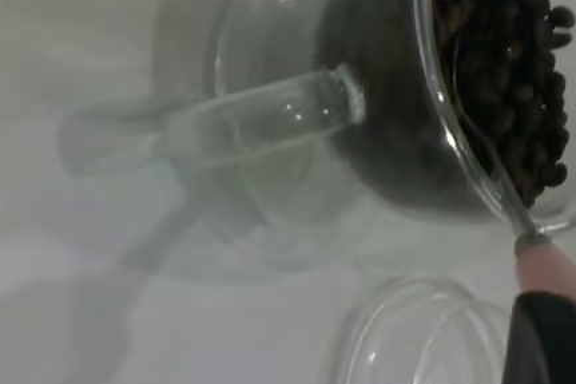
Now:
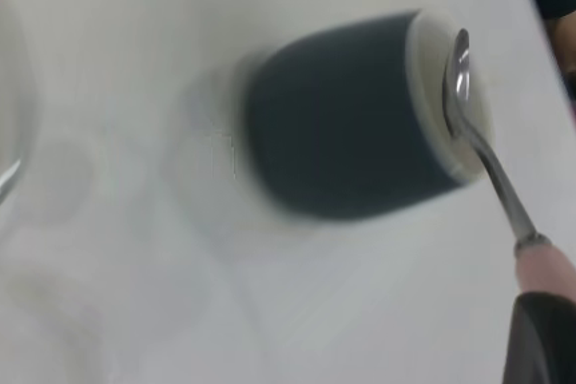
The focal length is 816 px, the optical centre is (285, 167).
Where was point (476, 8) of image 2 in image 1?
out of view
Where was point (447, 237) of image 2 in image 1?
out of view
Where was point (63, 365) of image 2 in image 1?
out of view
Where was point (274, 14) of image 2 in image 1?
out of view
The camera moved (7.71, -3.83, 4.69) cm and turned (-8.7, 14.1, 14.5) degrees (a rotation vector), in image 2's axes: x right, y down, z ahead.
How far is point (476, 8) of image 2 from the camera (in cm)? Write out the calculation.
Match in image 1: out of view, so can't triangulate
Estimated depth ≈ 69.5 cm
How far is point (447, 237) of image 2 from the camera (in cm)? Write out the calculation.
Match in image 1: out of view, so can't triangulate
Estimated depth ≈ 53.1 cm
